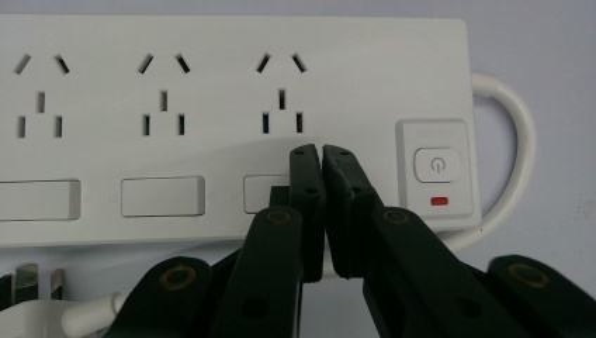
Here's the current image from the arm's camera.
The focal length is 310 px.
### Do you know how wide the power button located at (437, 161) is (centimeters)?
1.8 centimeters.

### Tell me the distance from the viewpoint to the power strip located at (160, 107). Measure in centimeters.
11.3 centimeters.

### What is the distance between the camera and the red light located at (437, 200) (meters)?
0.115 meters.

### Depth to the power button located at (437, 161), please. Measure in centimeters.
11.6 centimeters.

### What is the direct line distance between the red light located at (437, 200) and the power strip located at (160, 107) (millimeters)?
109 millimeters.

